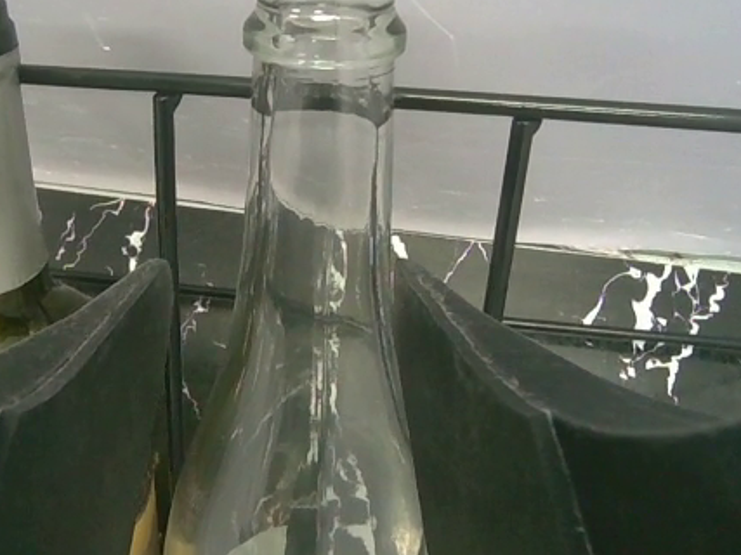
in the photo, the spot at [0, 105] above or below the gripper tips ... above
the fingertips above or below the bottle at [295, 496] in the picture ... above
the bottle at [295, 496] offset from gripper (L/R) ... 0.4 centimetres to the right
